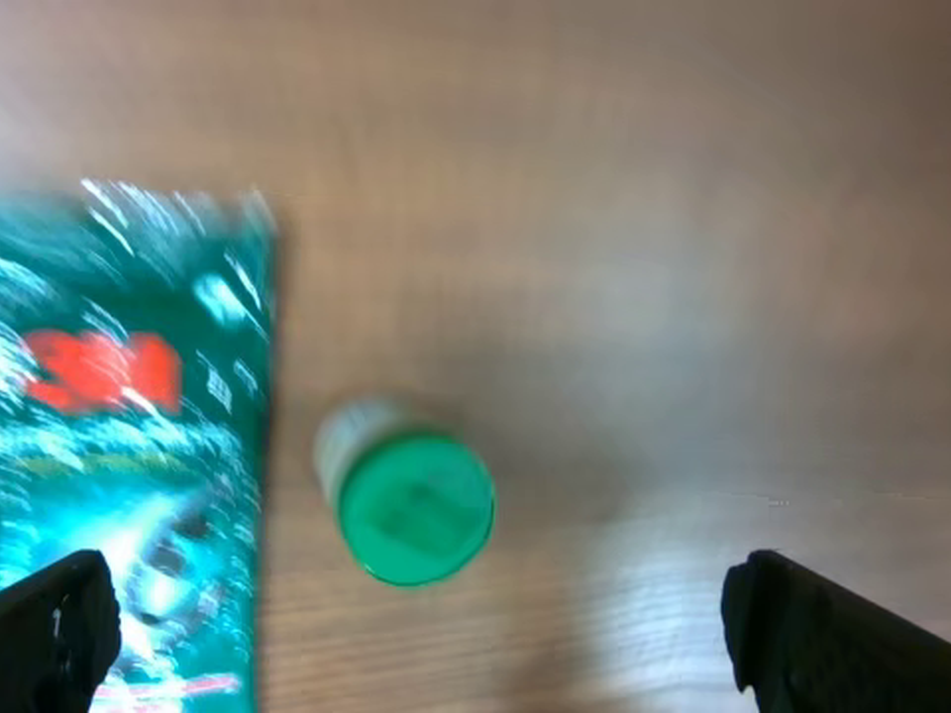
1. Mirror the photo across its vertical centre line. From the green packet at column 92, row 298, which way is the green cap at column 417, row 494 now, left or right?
Left.
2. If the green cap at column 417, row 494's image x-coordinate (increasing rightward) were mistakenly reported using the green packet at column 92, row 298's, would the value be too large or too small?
Too small.
